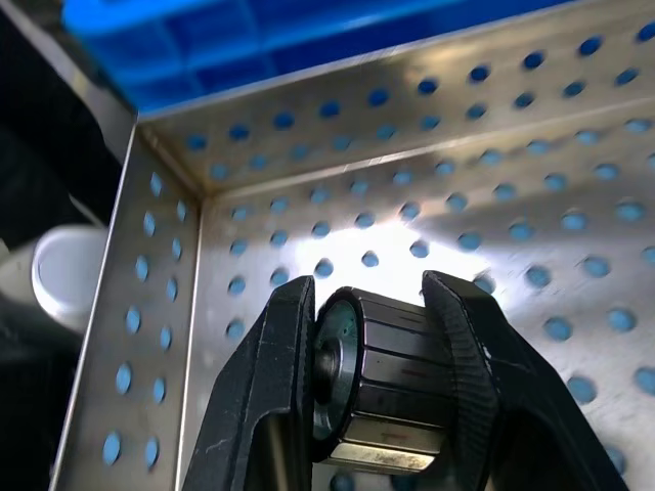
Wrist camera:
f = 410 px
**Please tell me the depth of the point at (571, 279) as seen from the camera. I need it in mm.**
approx. 113 mm

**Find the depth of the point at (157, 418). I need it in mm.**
approx. 111 mm

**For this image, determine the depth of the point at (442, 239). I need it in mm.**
approx. 128 mm

